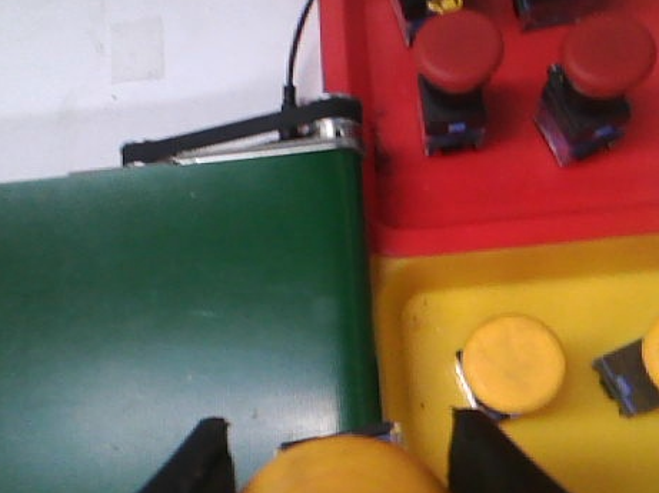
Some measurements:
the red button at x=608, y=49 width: 0.036 m
